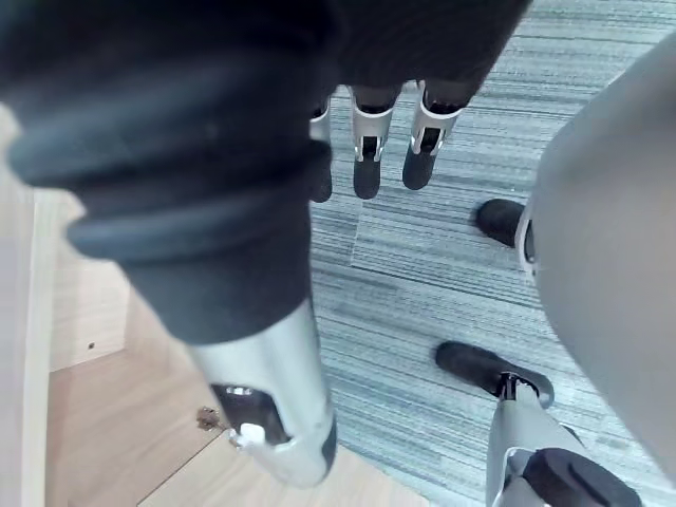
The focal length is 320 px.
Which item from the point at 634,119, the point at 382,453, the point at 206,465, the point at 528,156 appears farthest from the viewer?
the point at 382,453

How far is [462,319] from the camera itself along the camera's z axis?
1.894ft

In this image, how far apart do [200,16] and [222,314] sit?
4.3 centimetres

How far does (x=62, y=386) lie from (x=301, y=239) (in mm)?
706

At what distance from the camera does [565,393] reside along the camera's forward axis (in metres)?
0.535

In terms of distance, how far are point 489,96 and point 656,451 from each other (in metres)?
0.556

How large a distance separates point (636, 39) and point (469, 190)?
1.053 feet

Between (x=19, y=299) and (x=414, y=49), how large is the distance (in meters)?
0.321

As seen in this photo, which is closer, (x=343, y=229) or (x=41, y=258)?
(x=41, y=258)

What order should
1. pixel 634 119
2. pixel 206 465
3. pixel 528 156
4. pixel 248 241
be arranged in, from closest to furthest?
pixel 248 241
pixel 634 119
pixel 206 465
pixel 528 156

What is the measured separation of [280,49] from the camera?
1.75 inches

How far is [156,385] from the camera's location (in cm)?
60.6

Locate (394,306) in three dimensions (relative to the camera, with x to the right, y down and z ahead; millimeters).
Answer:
(123, 80, 614)

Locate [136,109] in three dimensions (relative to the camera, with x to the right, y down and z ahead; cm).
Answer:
(-2.4, -1.9, 4.0)

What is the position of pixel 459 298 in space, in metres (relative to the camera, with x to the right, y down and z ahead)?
(0.234, 0.060, 0.576)

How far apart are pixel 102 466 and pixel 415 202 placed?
0.615m

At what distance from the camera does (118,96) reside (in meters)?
0.039

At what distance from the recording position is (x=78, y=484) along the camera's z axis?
0.372 m

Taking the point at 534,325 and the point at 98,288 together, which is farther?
the point at 98,288

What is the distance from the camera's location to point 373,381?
0.637 m

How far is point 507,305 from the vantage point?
55.3cm

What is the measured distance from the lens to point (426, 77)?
69 millimetres

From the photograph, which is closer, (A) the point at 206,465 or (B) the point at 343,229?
(A) the point at 206,465
